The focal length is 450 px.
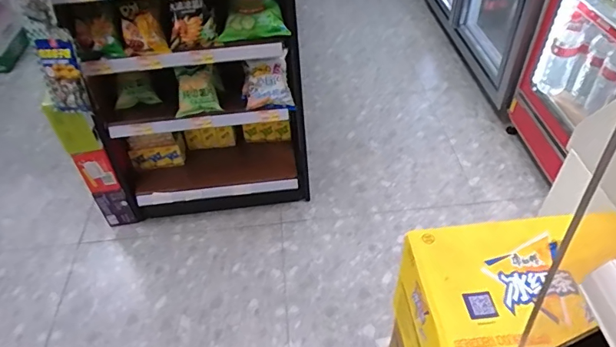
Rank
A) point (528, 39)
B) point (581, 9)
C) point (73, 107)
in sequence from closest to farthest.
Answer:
point (73, 107) < point (581, 9) < point (528, 39)

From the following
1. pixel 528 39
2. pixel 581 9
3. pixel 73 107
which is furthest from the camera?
pixel 528 39

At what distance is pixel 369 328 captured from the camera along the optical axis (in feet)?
4.873

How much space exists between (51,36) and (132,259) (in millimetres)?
858

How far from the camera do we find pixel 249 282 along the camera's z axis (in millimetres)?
1664

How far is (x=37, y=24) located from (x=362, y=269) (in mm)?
1321

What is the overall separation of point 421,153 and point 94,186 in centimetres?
137.3

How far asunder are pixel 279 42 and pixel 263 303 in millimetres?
892

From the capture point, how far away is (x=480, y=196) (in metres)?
1.853

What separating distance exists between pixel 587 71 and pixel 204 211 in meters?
1.661

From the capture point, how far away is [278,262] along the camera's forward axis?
1698 mm

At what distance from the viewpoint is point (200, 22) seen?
1.422m

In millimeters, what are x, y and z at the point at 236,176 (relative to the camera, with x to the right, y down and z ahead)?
(-294, 14, 1848)

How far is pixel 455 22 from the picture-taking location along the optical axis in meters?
2.537

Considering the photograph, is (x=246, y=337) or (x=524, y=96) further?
(x=524, y=96)

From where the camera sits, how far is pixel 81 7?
1384mm

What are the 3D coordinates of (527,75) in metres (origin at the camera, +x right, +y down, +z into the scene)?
(0.949, -0.424, 1.957)

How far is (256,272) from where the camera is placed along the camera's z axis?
1680 mm

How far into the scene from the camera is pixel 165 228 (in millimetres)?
1879

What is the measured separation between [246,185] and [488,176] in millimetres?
1018

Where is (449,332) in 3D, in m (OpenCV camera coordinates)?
(0.190, 0.213, 0.607)

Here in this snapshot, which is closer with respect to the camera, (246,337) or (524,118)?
(246,337)

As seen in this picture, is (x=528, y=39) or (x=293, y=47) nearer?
(x=293, y=47)
